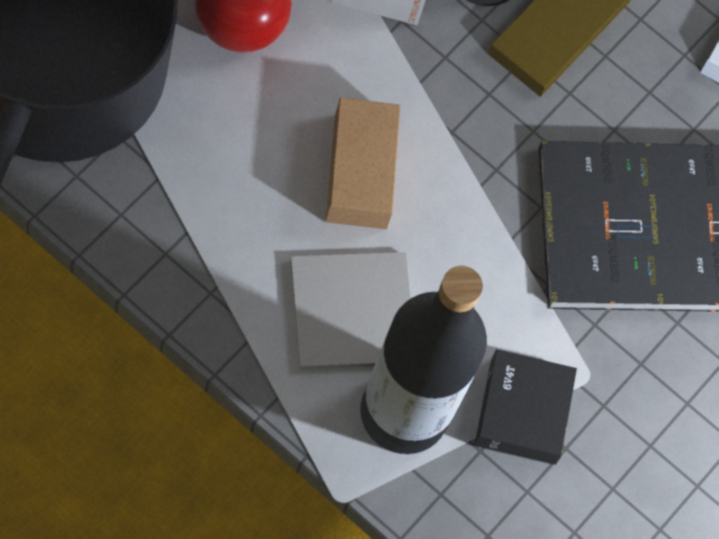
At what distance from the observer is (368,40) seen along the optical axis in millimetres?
2176

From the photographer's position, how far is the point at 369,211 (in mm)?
2078

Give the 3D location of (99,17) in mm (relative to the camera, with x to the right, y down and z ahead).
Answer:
(-229, -222, 2147)

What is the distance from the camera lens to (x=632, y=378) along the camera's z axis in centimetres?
209.2

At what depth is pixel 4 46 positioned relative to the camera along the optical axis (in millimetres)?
2126

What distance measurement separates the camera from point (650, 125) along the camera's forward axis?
2182mm

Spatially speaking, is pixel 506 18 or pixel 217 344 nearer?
pixel 217 344

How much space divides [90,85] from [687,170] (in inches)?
20.82

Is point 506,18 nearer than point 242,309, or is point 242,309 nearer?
point 242,309

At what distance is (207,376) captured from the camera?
204.6 cm

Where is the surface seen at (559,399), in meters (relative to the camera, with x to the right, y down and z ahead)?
(0.168, 0.109, 2.048)

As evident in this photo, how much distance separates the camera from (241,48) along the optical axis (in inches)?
83.31

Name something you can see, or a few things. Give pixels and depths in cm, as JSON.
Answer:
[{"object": "bottle", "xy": [425, 365], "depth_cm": 185.6}]

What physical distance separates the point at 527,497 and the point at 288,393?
0.218m

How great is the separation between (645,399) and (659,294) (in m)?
0.092

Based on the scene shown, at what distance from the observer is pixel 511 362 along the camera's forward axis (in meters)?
2.054

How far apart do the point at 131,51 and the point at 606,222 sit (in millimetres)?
441
